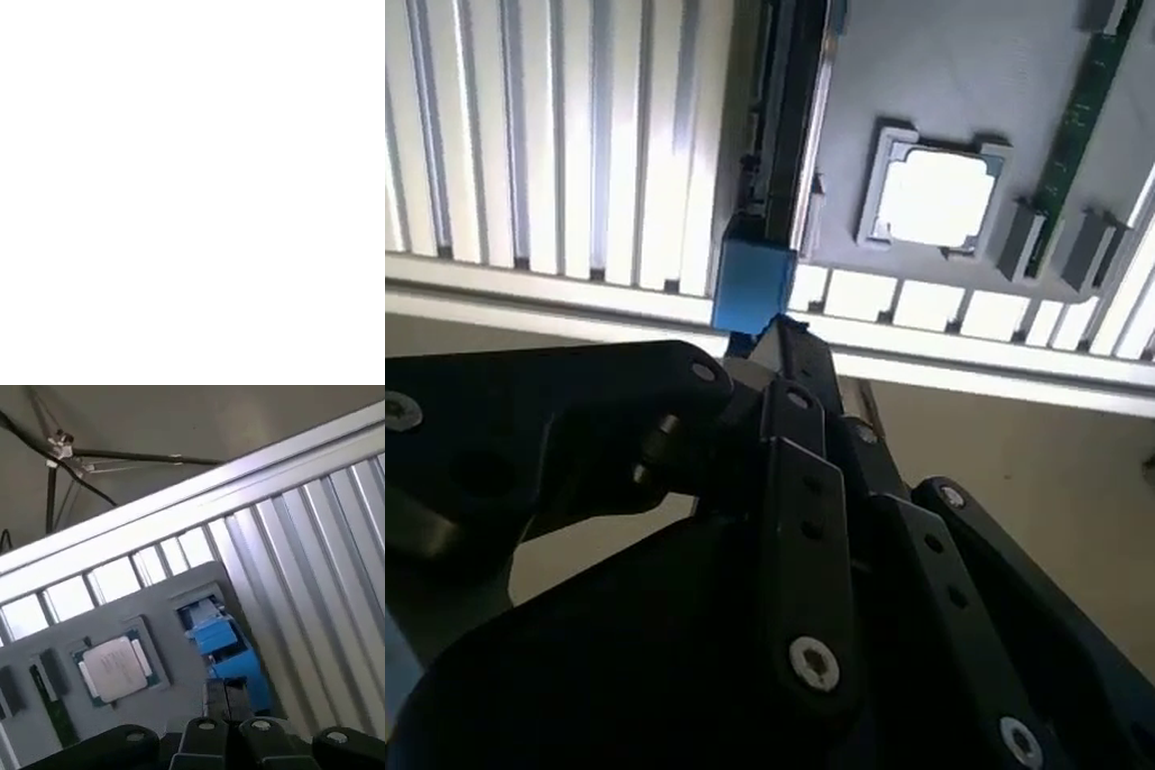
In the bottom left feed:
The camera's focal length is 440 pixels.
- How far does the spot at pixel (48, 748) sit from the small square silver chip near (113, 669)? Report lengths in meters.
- Approximately 0.086 m
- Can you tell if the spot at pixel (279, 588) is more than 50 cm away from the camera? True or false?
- False
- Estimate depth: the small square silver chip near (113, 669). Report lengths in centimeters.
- Approximately 32.8 cm
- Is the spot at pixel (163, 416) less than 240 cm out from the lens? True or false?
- True
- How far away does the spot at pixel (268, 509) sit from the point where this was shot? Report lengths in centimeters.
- Approximately 34.1 cm
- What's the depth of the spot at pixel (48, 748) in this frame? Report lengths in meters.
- Approximately 0.346 m
